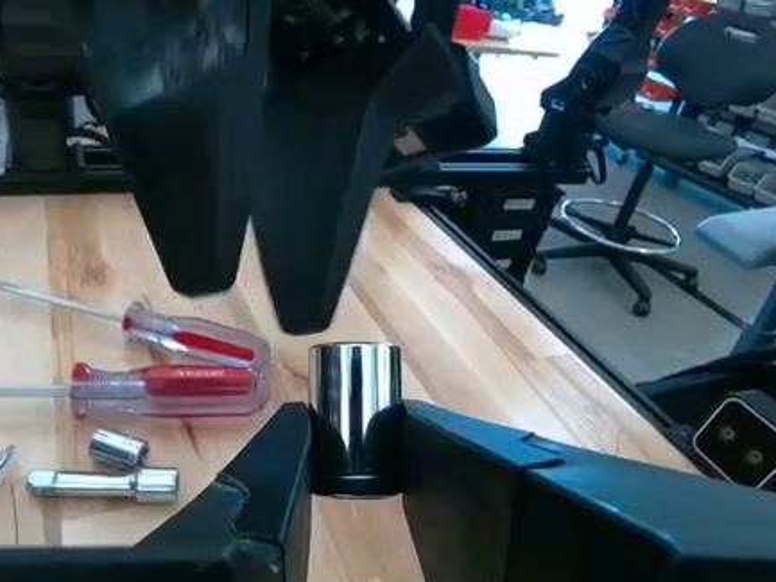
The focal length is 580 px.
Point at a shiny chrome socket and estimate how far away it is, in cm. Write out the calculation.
Pixel: (353, 368)
Endpoints: (354, 344), (354, 495)
Apparent size = 495 - 344 = 151 px
Physical size ≈ 2.5 cm
Depth = focal length × physical size / apparent size = 580 × 2.5 / 151 = 9.6 cm
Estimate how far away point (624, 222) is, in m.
2.282
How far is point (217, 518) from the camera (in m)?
0.064
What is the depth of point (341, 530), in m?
0.286
